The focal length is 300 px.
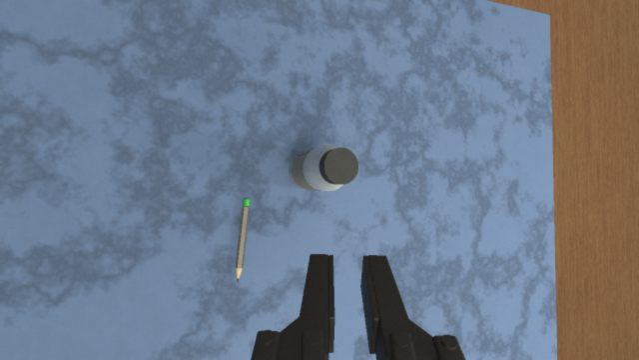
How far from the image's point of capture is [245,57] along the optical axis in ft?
1.035

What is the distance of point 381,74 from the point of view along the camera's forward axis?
0.368 metres

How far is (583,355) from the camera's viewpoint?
186.7cm

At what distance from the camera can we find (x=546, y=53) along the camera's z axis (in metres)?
0.460

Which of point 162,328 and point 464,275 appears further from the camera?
point 464,275

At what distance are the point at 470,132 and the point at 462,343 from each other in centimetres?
28.9

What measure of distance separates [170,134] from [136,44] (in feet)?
0.295

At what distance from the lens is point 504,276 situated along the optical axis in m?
0.427

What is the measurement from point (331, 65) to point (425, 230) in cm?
23.8

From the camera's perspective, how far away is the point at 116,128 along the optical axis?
0.910 feet

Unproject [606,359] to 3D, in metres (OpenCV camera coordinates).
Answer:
(1.882, 1.175, 1.937)

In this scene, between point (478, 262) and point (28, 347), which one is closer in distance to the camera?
point (28, 347)

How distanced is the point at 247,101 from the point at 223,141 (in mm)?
50

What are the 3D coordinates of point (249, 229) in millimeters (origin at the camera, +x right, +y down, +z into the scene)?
(-75, 53, 315)

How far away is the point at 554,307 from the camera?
0.459 m

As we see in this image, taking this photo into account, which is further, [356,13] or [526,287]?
[526,287]

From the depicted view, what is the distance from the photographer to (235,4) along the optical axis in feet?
1.027
